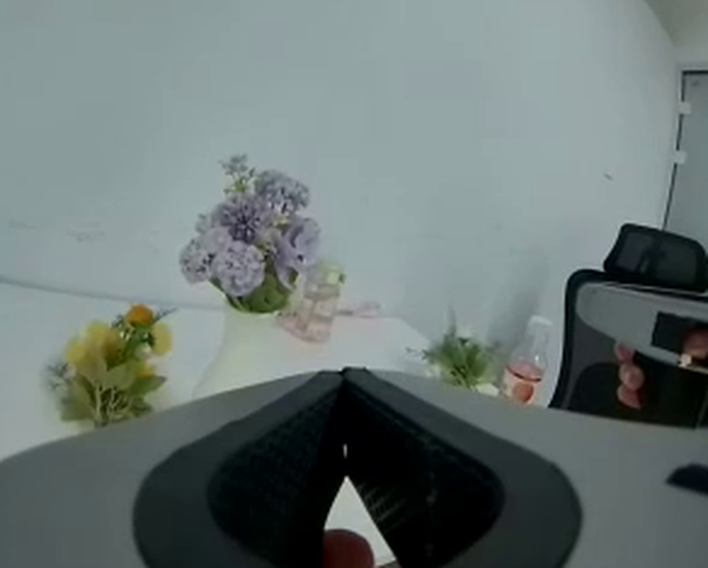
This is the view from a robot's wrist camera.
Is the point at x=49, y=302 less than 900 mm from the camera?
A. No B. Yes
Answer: B.
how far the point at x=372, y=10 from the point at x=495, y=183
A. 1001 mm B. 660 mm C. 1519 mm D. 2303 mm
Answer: B.
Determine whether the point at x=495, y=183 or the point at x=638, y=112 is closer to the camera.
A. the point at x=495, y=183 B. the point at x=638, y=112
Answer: A.
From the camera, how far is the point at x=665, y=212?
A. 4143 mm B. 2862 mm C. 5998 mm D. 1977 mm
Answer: D.
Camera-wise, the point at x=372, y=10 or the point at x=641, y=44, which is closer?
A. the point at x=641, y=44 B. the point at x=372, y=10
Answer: B.
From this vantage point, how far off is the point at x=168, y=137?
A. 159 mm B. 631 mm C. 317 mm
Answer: B.
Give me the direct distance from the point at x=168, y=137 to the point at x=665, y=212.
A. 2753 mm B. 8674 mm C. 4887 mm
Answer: A.
